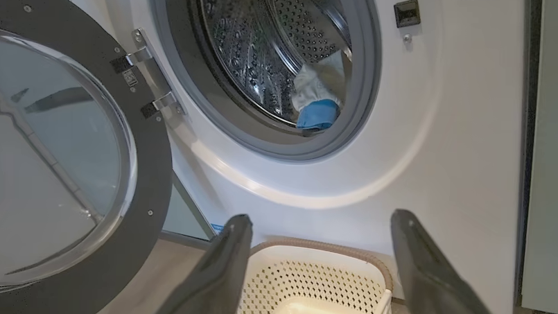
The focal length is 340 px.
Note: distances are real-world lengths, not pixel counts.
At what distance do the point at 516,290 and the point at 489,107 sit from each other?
282mm

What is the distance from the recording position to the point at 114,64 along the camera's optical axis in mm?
500

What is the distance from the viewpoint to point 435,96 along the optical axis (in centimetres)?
31.7

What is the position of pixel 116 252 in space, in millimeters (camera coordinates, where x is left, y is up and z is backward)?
(232, -138, -504)

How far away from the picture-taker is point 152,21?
49.5 cm

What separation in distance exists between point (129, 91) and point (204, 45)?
0.128m

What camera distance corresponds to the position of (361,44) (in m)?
0.337

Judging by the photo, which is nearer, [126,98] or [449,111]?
[449,111]

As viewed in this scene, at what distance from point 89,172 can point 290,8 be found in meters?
0.482

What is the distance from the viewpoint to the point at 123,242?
514 mm

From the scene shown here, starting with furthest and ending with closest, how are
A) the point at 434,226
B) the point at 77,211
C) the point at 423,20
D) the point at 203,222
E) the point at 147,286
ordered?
the point at 147,286
the point at 203,222
the point at 77,211
the point at 434,226
the point at 423,20

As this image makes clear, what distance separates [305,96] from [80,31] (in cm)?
31.8

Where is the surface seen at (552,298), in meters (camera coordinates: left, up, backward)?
(-0.341, -0.176, -0.366)

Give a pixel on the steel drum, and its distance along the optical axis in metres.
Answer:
(268, 19), 0.743 metres

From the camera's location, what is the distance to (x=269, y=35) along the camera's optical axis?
2.446 feet

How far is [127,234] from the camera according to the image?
51.7 cm

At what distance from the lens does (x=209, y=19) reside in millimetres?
542

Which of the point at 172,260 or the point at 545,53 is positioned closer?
the point at 545,53
